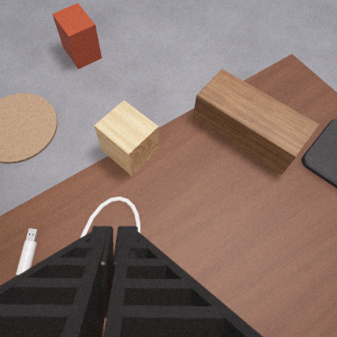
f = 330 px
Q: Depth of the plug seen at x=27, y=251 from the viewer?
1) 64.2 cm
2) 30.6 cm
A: 2
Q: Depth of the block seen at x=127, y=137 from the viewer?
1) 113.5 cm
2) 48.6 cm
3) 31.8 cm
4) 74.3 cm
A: 3
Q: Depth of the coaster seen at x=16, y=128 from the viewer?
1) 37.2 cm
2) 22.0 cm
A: 1
